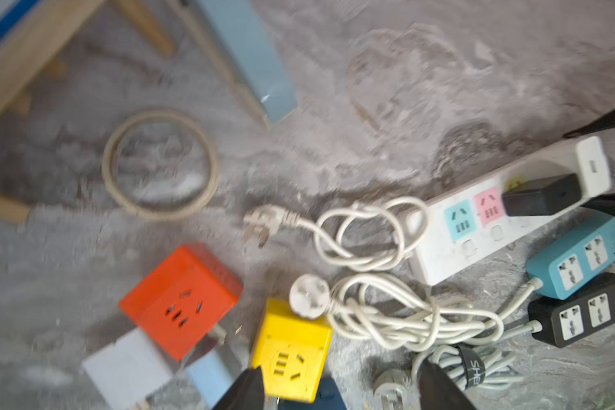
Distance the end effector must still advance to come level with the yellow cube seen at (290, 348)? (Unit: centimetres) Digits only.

9.1

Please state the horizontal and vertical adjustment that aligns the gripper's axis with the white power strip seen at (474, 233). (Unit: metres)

right by 0.148, down by 0.054

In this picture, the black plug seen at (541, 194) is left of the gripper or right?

right

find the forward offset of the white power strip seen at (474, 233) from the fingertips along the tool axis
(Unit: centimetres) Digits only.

20.0

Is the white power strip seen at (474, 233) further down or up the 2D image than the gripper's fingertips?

up

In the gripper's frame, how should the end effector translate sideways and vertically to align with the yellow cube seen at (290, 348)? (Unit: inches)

left by 1.6, down by 3.8

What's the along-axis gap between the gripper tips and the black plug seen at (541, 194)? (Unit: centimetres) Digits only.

18.5

